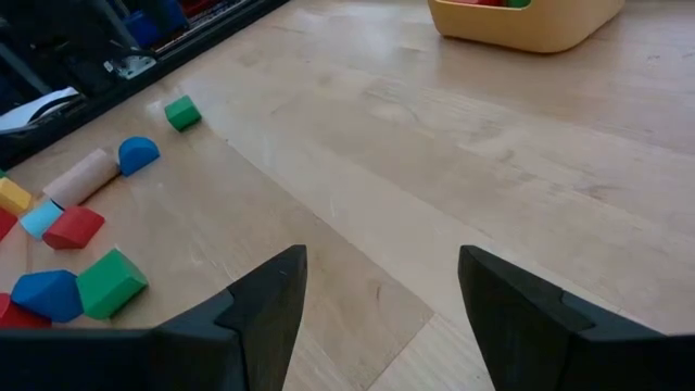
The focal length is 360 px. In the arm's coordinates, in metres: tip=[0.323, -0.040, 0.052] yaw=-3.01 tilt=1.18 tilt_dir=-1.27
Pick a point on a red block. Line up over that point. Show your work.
Red block: at (71, 232)
Going straight down, the gripper lands at: (429, 337)
Gap right in the image ≈ -0.265 m
Gap up in the image ≈ 0.113 m
Image right, in the arm's axes = (cos(yaw), sin(yaw)) = (cos(-3.01), sin(-3.01)) = (-0.991, -0.131)
Image up, in the arm's axes = (-sin(yaw), cos(yaw)) = (0.131, -0.991)
Move = gap right · image right + gap up · image up = -0.265 · (-0.991, -0.131) + 0.113 · (0.131, -0.991) = (0.277, -0.077) m
Target = tip + move = (0.323, -0.040) + (0.277, -0.077) = (0.600, -0.117) m
Distance to move = √(0.277² + (-0.077)²) = 0.288 m
Lined up before moving (within 0.02 m)? 0.288 ≥ 0.02, so no
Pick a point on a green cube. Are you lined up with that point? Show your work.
Green cube: at (110, 282)
Going straight down, the gripper lands at: (429, 337)
Gap right in the image ≈ -0.179 m
Gap up in the image ≈ 0.047 m
Image right, in the arm's axes = (cos(yaw), sin(yaw)) = (cos(-3.01), sin(-3.01)) = (-0.991, -0.131)
Image up, in the arm's axes = (-sin(yaw), cos(yaw)) = (0.131, -0.991)
Move = gap right · image right + gap up · image up = -0.179 · (-0.991, -0.131) + 0.047 · (0.131, -0.991) = (0.184, -0.023) m
Target = tip + move = (0.323, -0.040) + (0.184, -0.023) = (0.507, -0.063) m
Distance to move = √(0.184² + (-0.023)²) = 0.185 m
Lined up (within 0.02 m)? 0.185 ≥ 0.02, so no
